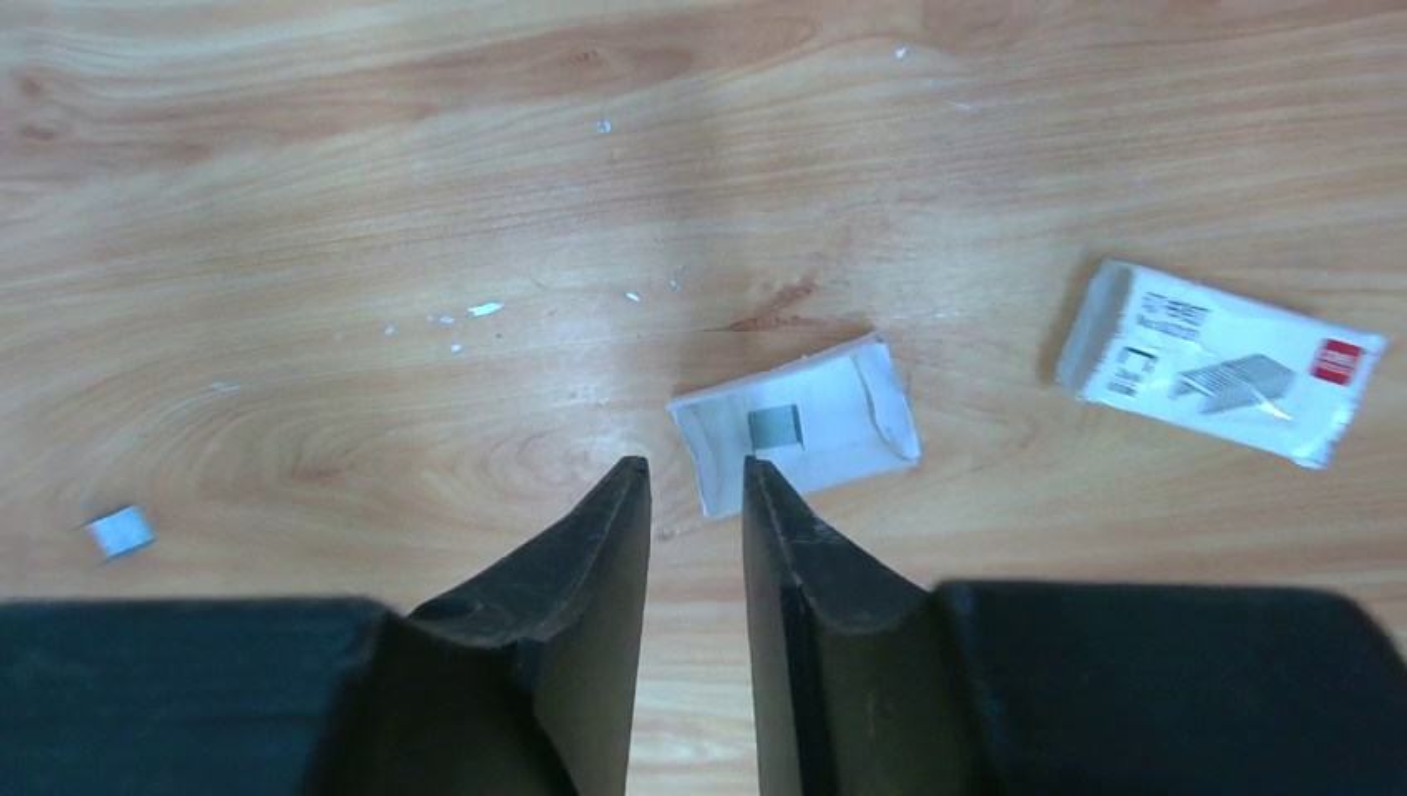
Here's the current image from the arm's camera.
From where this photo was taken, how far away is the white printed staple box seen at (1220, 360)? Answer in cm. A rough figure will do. 15
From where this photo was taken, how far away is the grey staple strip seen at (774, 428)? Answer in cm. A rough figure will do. 18
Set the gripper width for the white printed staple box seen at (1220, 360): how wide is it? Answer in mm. 29
